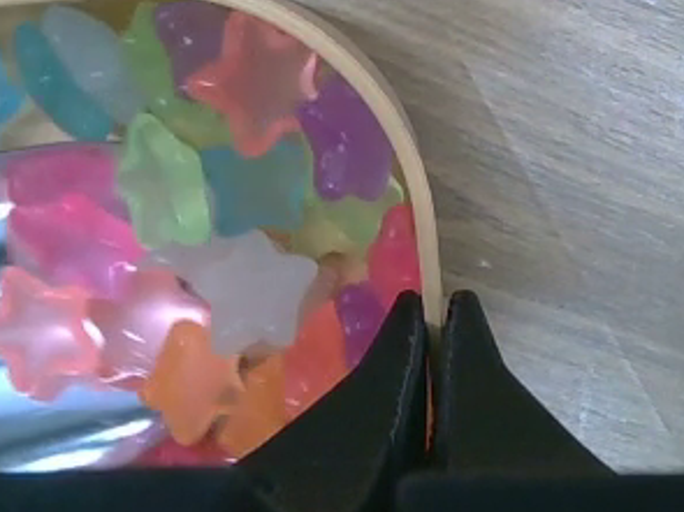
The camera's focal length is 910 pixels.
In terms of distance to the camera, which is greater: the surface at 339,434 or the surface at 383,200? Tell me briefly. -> The surface at 383,200 lies farther out.
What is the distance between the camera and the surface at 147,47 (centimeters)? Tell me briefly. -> Around 16.2 centimetres.
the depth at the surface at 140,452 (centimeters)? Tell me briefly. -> Roughly 18.4 centimetres from the viewpoint.
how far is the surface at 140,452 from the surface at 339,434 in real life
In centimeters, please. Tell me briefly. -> Straight line: 10.2 centimetres.
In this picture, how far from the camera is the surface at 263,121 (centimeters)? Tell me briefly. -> That's 16.3 centimetres.
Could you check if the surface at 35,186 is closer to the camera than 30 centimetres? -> yes
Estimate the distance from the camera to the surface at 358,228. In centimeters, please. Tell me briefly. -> Roughly 16.5 centimetres from the viewpoint.
